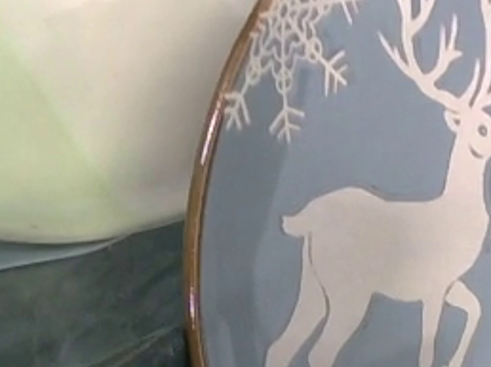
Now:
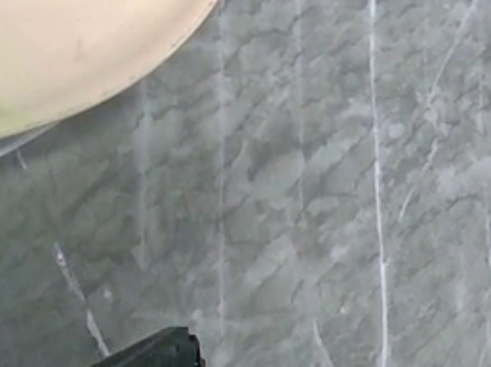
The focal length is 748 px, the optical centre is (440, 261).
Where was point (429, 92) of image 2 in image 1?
hidden
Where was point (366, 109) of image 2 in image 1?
hidden
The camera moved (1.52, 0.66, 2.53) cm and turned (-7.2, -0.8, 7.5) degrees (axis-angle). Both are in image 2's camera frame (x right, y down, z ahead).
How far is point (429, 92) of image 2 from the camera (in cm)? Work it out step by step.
Match in image 1: hidden, so can't triangulate
Depth by eye ≈ 34.3 cm
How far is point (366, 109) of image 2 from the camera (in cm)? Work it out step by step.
Match in image 1: hidden, so can't triangulate
Depth by eye ≈ 31.3 cm
